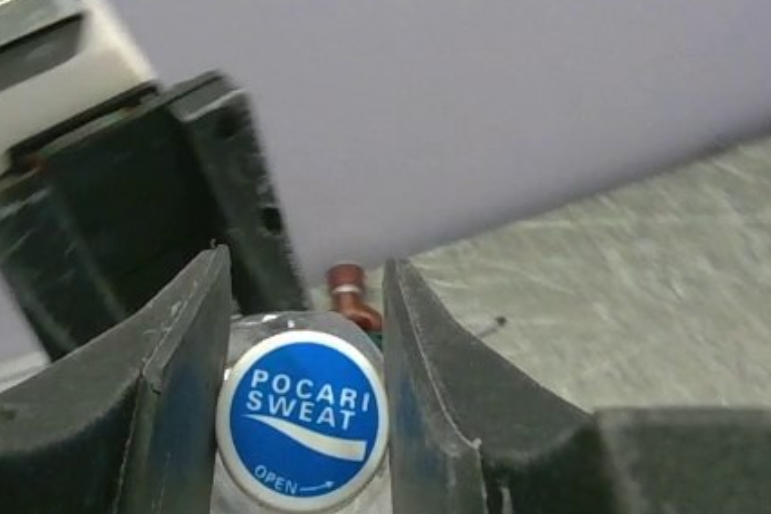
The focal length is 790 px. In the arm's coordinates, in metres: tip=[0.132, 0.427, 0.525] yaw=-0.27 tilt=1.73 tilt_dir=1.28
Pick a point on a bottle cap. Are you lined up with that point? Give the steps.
Bottle cap: pixel (299, 399)
Spot straight below the gripper: below the picture
Offset right in the picture ≈ -0.001 m
Offset up in the picture ≈ -0.028 m (measured parallel to the ground, though from here the point appears above the landing spot)
Picture right, in the arm's axes = (cos(yaw), sin(yaw)) = (cos(-0.27), sin(-0.27)) = (0.964, -0.267)
Picture up, in the arm's axes = (-sin(yaw), cos(yaw)) = (0.267, 0.964)
Move = offset right * picture right + offset up * picture up = -0.001 * (0.964, -0.267) + (-0.028) * (0.267, 0.964) = (-0.008, -0.027) m
Goal = tip + move = (0.132, 0.427) + (-0.008, -0.027) = (0.124, 0.400) m
Length of the move = sqrt((-0.008)^2 + (-0.027)^2) = 0.028 m
Lined up (within 0.02 m)? 0.028 >= 0.02, so no
